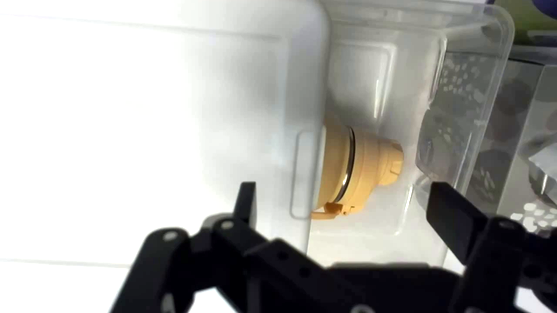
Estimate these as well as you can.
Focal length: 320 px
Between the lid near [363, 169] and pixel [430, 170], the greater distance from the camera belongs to pixel [430, 170].
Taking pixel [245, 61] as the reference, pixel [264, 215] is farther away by 3.1cm.
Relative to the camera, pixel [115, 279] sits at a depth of 21.4cm.
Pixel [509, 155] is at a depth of 19.8cm.
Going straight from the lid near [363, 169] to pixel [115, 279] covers 19.6cm.
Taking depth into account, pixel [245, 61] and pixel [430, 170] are 21.3cm apart.
